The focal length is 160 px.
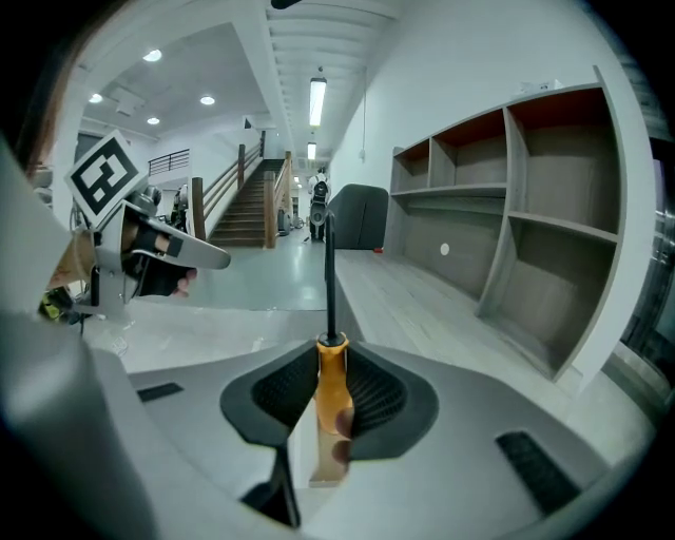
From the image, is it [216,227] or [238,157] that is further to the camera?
[238,157]

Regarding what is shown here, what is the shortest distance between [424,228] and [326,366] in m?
0.795

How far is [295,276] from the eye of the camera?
159.0cm

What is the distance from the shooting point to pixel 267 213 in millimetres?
2455

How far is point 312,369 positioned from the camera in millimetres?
96

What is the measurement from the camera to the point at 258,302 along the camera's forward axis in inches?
43.18

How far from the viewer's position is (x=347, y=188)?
841mm

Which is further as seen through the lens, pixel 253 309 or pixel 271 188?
pixel 271 188

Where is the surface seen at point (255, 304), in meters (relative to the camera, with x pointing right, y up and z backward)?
(-0.586, -0.278, -1.072)

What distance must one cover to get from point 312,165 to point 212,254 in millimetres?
4831

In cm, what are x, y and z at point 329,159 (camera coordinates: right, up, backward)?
(-17.4, 299.8, -396.1)

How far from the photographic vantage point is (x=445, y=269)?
58.3 cm

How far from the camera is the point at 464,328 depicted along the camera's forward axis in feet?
0.941

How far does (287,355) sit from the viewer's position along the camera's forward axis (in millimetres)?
82

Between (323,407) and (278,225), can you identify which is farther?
(278,225)

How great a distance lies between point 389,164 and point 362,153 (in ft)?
2.393

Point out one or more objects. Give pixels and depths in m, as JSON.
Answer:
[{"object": "screwdriver", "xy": [332, 379], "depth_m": 0.101}]

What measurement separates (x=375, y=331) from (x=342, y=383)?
208 mm
